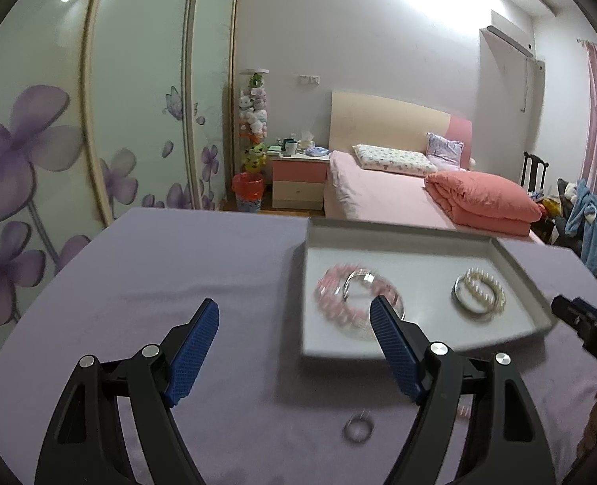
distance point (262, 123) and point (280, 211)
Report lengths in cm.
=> roughly 74.1 cm
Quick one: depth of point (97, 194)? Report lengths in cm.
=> roughly 56.9 cm
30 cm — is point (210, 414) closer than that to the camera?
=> yes
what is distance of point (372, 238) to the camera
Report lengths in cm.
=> roughly 32.8 cm
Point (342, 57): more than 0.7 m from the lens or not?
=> yes
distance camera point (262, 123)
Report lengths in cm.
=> roughly 179.7 cm
